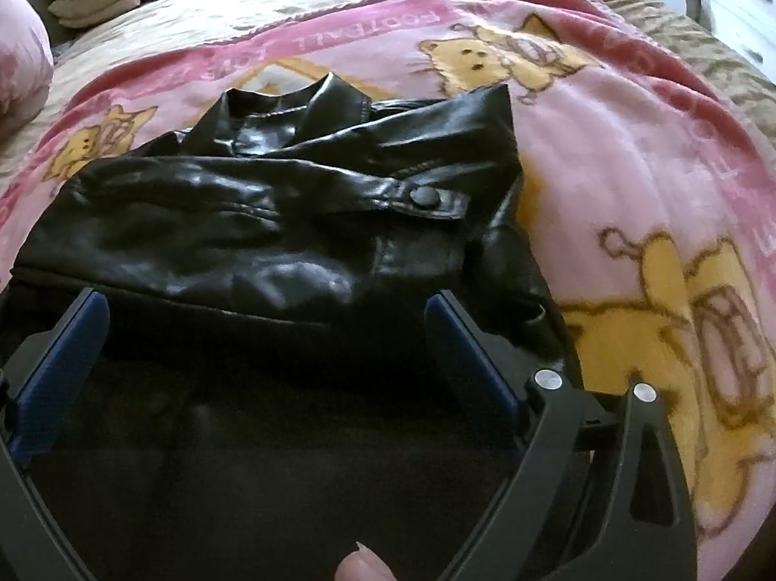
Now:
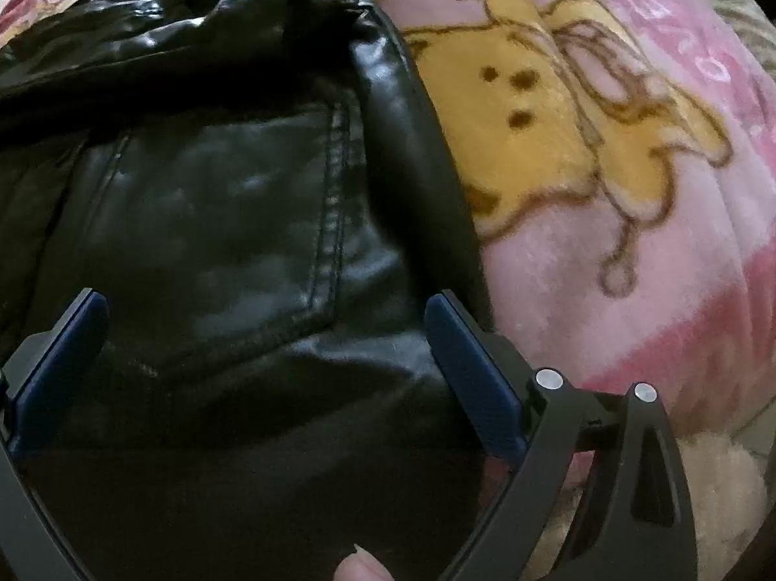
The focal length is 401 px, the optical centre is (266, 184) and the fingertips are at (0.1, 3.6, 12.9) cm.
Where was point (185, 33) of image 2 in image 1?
[323, 303]
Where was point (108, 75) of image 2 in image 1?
[219, 324]
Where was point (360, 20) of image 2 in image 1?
[531, 323]
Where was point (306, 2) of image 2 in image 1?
[474, 284]
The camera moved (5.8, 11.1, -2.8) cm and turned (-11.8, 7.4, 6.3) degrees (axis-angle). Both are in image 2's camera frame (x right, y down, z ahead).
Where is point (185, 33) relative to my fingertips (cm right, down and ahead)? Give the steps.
Match in image 1: (323, 303)
Lens distortion: too large to triangulate
Depth ≈ 23.0 cm
Right of the camera ≈ -5.0 cm
Down from the camera ≈ -9.3 cm
Offset = (right, down, depth) - fingertips = (-5.0, -9.3, 23.0) - (0.1, 3.6, 12.9) = (-5.1, -12.9, 10.1) cm
Between the fingers? no
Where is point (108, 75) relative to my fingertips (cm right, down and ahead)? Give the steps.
Match in image 1: (219, 324)
Lens distortion: too large to triangulate
Depth ≈ 24.7 cm
Right of the camera ≈ -10.6 cm
Down from the camera ≈ -7.3 cm
Offset = (right, down, depth) - fingertips = (-10.6, -7.3, 24.7) - (0.1, 3.6, 12.9) = (-10.7, -10.9, 11.8) cm
Between the fingers? no
